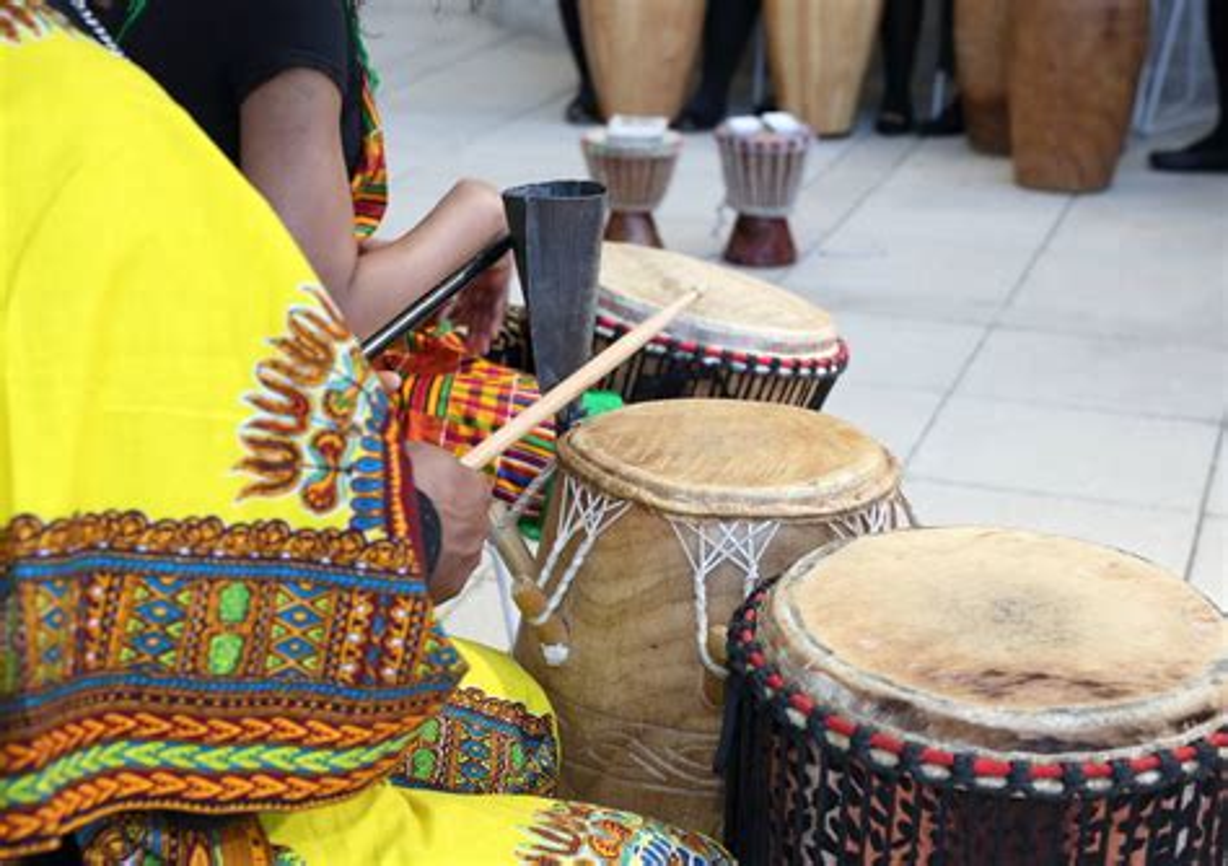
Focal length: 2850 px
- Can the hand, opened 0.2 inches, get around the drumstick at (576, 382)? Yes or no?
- no
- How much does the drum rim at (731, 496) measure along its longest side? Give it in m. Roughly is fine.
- 0.28 meters
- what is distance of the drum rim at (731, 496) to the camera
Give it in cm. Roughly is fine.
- 231 centimeters
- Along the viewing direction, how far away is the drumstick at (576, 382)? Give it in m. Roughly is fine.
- 2.21 meters
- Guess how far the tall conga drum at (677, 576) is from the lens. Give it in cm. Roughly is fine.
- 233 centimeters
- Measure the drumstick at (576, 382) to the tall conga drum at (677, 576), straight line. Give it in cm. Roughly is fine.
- 21 centimeters
